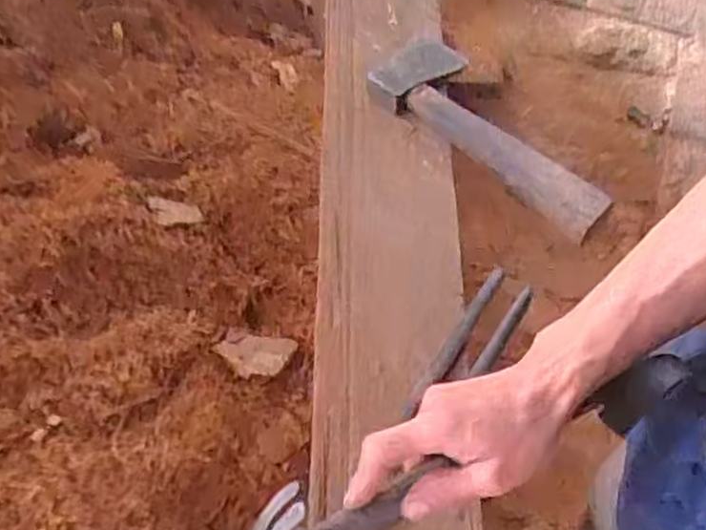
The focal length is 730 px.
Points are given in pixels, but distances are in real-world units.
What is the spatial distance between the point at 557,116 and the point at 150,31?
2.798ft

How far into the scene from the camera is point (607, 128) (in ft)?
5.196

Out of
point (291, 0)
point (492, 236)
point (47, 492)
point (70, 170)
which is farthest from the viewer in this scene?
point (291, 0)

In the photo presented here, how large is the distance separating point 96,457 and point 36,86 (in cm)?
58.3

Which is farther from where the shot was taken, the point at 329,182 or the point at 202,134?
the point at 202,134

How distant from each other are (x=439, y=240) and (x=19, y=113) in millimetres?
727

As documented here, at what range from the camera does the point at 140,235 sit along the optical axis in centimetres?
103.6

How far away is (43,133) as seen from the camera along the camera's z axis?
1124 mm

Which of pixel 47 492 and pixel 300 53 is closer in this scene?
pixel 47 492

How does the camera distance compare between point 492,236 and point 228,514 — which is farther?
point 492,236

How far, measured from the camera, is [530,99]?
1.618m

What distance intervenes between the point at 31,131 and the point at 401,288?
27.18 inches

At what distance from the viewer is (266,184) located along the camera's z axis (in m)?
1.147

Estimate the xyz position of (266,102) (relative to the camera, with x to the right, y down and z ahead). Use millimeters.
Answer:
(-141, -280, 1288)

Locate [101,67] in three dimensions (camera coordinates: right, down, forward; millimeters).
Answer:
(-380, -310, 1208)

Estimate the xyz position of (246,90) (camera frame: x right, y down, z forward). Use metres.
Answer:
(-0.180, -0.310, 1.330)

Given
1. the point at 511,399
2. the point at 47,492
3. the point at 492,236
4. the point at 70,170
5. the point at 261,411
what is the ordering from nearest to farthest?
the point at 511,399 → the point at 47,492 → the point at 261,411 → the point at 70,170 → the point at 492,236

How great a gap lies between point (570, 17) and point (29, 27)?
1160mm

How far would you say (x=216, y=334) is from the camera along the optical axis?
3.304 feet

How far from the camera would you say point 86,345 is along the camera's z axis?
96.4cm

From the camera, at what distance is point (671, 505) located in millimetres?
446

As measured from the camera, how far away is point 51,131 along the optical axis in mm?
1128

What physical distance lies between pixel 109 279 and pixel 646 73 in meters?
1.242
